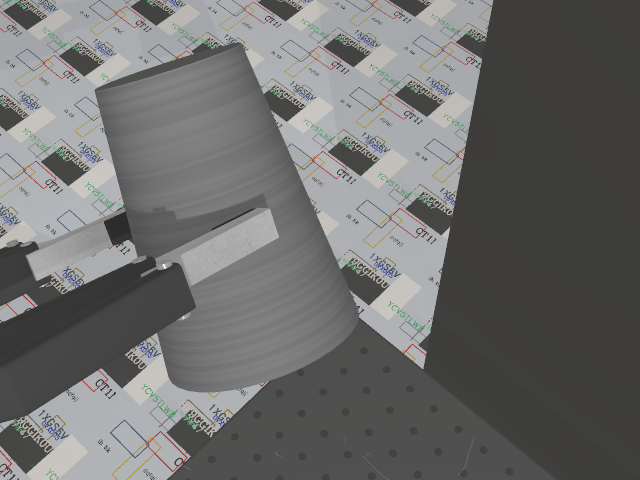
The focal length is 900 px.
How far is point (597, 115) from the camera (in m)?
0.505
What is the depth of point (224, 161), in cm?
30.7
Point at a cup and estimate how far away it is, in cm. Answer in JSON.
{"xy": [204, 177], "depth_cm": 30.6}
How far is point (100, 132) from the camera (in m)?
1.870
